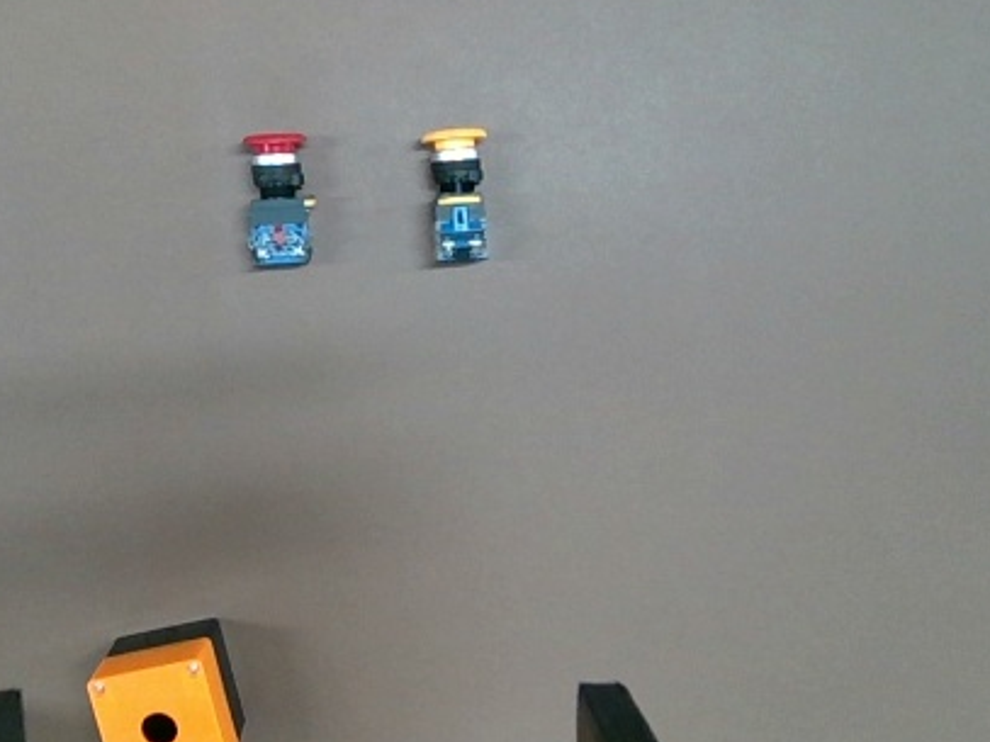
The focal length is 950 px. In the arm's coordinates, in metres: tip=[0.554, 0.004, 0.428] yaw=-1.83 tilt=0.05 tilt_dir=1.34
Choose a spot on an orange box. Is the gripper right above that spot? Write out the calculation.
Orange box: at (164, 709)
Where the gripper would land: (372, 375)
Offset right in the picture ~ -0.127 m
Offset up in the picture ~ -0.196 m
Picture right, in the arm's axes = (cos(yaw), sin(yaw)) = (cos(-1.83), sin(-1.83)) = (-0.256, -0.967)
Picture up, in the arm's axes = (-sin(yaw), cos(yaw)) = (0.967, -0.256)
Move = offset right * picture right + offset up * picture up = -0.127 * (-0.256, -0.967) + (-0.196) * (0.967, -0.256) = (-0.157, 0.173) m
Goal = tip + move = (0.554, 0.004) + (-0.157, 0.173) = (0.397, 0.177) m
Distance to move = sqrt((-0.157)**2 + 0.173**2) = 0.234 m
Lined up (within 0.02 m)? 0.234 >= 0.02, so no
